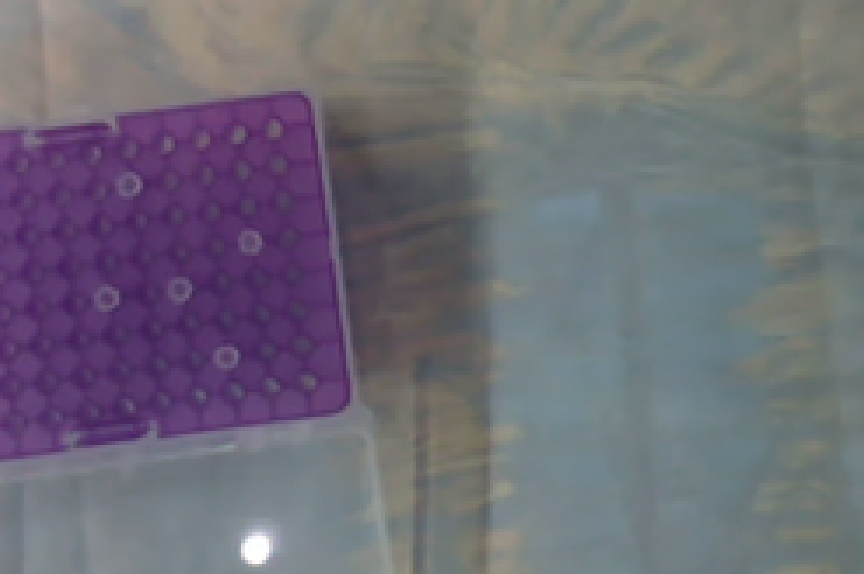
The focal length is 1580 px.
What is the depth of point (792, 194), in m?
0.429
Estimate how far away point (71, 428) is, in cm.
38.3
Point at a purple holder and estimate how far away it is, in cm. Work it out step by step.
Location: (89, 267)
Edges: (66, 128), (111, 443)
Size in pixels = √((111 - 66)² + (443 - 128)²) = 318 px
Physical size ≈ 7.7 cm
Distance from the camera = focal length · physical size / size in pixels = 1580 · 7.7 / 318 = 38.3 cm
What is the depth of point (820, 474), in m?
0.428
